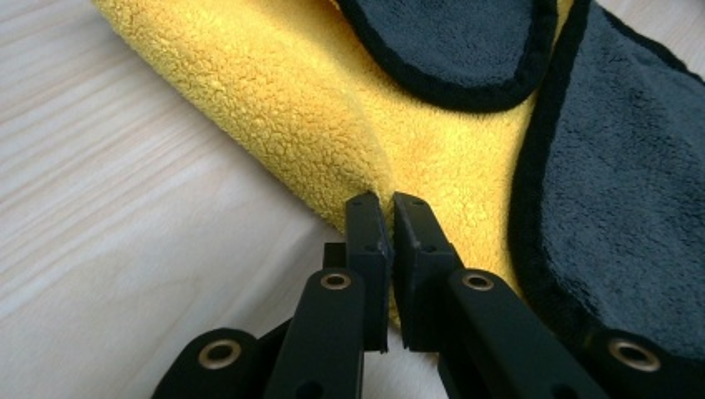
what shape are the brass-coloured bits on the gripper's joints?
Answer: they're round, like little rings.
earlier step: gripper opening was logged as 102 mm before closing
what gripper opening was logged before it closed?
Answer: it was logged as 102 mm.
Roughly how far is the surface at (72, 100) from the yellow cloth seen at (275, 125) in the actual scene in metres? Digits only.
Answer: 0.079
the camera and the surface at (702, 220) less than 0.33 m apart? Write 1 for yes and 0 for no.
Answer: 1
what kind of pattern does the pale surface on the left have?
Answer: streaky wood grain
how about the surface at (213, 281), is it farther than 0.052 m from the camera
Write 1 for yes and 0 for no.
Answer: 1
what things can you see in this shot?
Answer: yellow and grey cloth, black gripper, pale wooden surface
